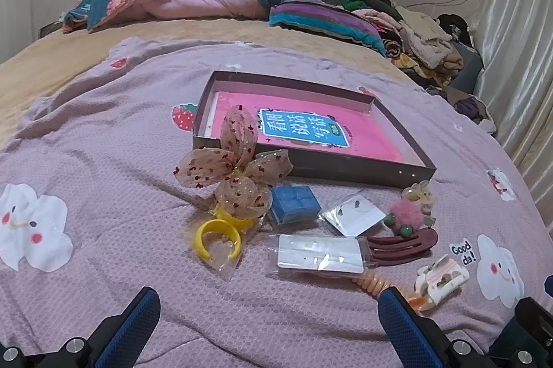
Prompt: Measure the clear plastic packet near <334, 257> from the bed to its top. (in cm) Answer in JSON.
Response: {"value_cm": 1.8}

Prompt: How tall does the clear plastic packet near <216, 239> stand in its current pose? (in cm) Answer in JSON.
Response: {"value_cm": 1.7}

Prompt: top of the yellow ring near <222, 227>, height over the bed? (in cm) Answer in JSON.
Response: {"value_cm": 1.7}

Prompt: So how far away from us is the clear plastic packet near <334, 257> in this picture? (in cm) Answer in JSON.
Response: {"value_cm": 21.2}

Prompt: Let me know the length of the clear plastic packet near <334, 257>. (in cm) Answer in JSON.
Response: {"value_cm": 8.7}

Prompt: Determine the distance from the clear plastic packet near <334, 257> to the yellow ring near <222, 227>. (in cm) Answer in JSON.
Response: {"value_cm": 9.5}

